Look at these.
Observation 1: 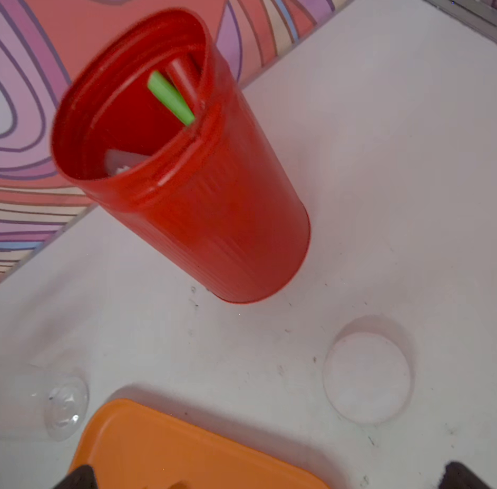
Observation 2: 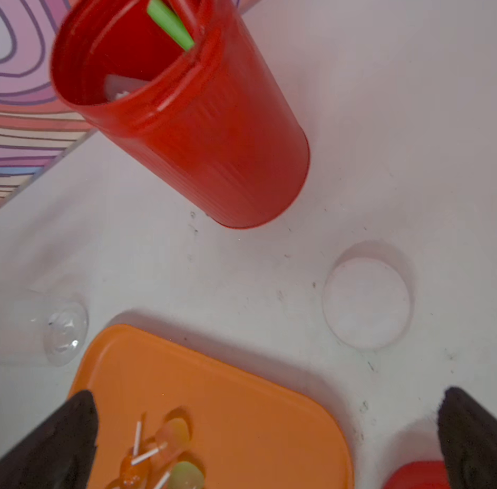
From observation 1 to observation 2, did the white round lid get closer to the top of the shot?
yes
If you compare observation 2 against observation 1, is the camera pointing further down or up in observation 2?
down
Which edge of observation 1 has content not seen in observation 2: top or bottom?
top
